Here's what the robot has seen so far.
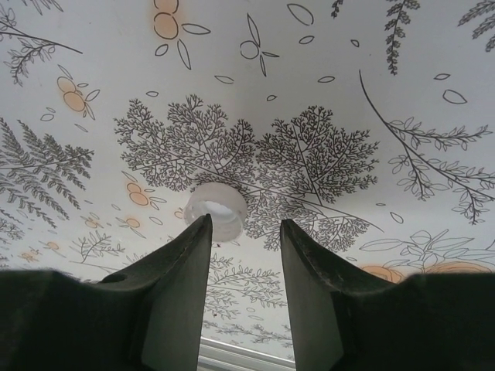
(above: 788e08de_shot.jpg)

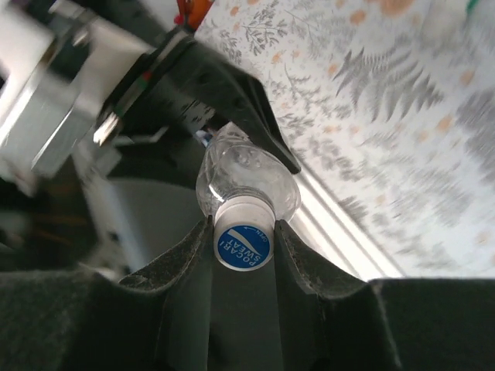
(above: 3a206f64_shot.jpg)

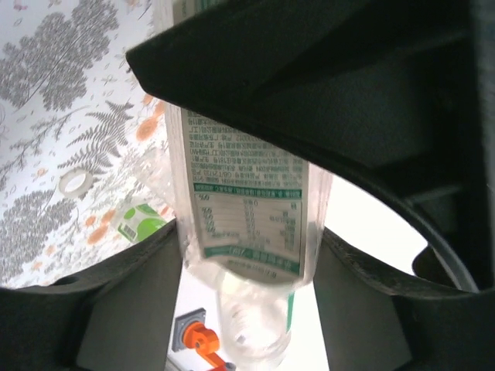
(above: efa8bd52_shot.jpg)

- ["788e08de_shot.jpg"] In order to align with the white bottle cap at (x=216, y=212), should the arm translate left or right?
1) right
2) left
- 2) left
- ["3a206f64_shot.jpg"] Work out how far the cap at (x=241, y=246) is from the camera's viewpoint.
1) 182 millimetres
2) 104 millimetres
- 2) 104 millimetres
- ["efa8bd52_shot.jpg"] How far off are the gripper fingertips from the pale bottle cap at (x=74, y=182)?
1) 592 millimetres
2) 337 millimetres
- 2) 337 millimetres
